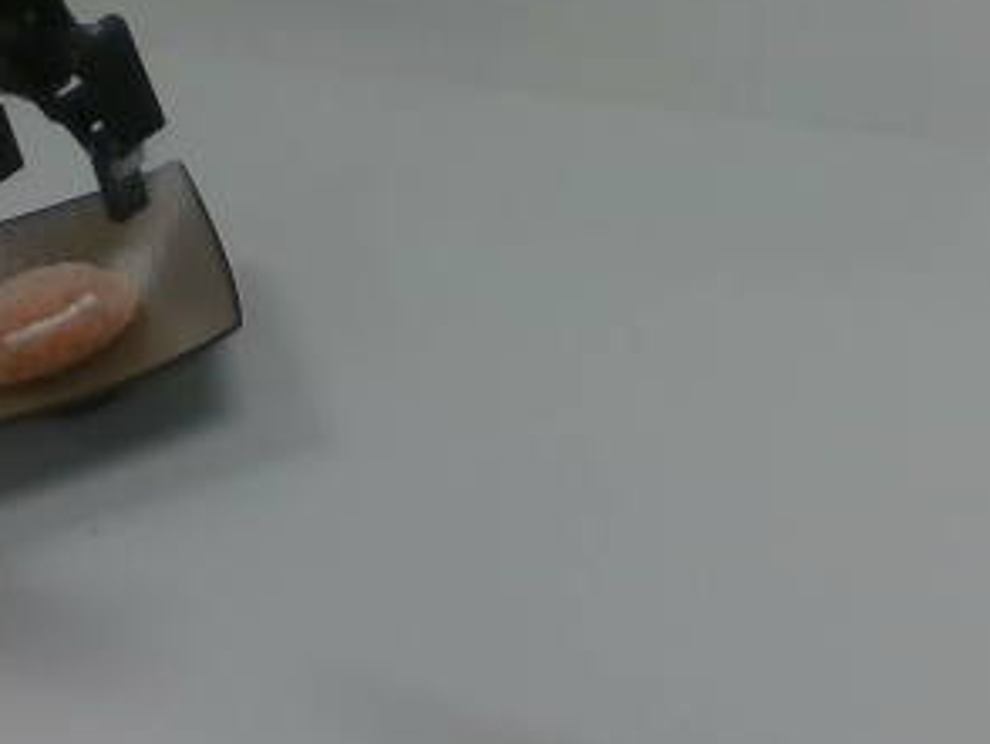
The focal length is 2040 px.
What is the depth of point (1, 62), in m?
0.94
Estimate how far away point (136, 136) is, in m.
0.93
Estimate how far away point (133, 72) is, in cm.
92.3
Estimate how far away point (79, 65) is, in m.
0.91
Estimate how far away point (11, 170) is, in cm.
102.8
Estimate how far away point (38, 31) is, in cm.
92.1
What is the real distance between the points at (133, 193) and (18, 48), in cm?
8.6
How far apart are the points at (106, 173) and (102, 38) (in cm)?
7.3
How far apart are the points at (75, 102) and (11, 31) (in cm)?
4.3
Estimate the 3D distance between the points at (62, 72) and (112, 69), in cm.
4.0
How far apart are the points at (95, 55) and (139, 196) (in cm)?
8.5
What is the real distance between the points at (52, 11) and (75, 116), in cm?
4.9
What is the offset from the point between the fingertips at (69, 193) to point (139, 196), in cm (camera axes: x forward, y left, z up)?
-3.9, -4.0, -0.2
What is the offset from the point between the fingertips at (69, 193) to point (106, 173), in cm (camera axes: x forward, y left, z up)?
-5.0, -2.6, 0.9
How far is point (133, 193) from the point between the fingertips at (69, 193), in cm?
5.8
